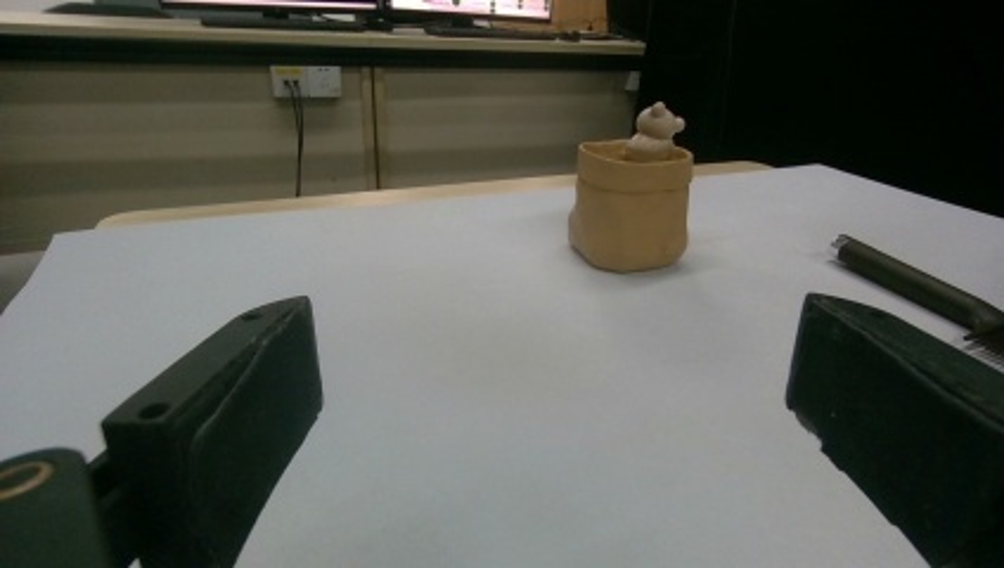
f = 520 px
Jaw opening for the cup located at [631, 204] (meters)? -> Looks like 0.077m.
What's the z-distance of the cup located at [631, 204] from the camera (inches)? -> I'd say 13.0in.
